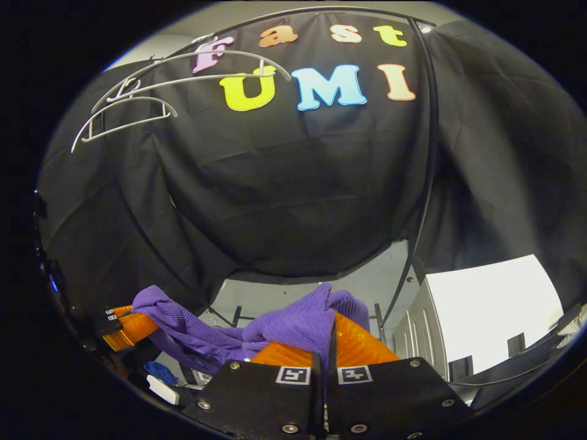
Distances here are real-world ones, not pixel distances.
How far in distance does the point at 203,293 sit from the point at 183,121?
117.7cm

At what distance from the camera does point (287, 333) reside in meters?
0.10

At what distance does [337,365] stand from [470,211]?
1.01 m

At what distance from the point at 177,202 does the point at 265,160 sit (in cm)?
61.9

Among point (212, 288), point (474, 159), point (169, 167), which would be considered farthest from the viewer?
point (212, 288)

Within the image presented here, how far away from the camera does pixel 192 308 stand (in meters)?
0.99

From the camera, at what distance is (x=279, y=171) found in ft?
3.30

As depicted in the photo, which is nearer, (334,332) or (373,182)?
(334,332)

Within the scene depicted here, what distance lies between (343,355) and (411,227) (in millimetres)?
1358

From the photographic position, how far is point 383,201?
1.05 metres

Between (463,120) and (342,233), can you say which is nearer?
(463,120)

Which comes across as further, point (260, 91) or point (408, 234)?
point (408, 234)

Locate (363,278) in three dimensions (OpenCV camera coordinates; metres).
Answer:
(0.409, 0.402, 1.070)

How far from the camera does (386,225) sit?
1.15 m

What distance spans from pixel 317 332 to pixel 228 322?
989mm

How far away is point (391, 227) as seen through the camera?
46.68 inches

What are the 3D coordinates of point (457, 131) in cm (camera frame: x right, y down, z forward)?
(79.4, -53.0, 63.0)

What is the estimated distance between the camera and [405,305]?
832 mm

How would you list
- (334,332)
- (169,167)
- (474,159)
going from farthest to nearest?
(169,167), (474,159), (334,332)

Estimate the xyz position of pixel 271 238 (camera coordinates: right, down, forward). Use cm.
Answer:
(-13.5, 12.5, 116.9)

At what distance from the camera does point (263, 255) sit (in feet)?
4.02

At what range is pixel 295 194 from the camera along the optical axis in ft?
3.45

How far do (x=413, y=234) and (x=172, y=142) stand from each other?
1.69 m
